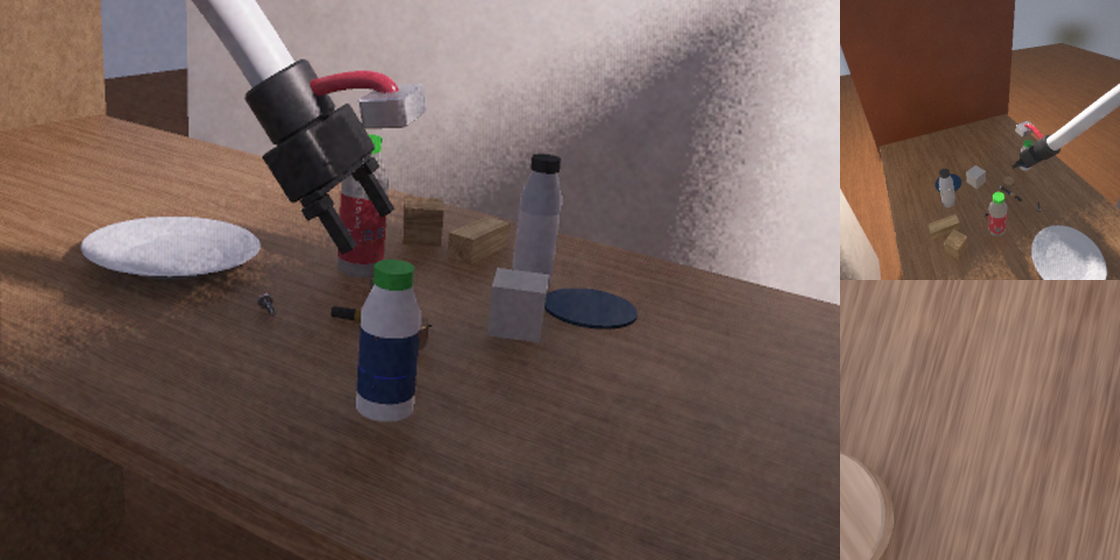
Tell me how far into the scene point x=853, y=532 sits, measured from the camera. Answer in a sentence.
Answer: The estimated depth of point x=853, y=532 from the camera is 184 mm.
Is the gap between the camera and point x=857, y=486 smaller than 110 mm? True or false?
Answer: false
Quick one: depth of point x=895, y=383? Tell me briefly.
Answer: Measured from the camera, point x=895, y=383 is 214 mm away.
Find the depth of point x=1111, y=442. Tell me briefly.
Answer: Point x=1111, y=442 is at a depth of 211 mm.
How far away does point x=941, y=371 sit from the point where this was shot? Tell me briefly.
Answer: The photo places point x=941, y=371 at a depth of 215 mm.
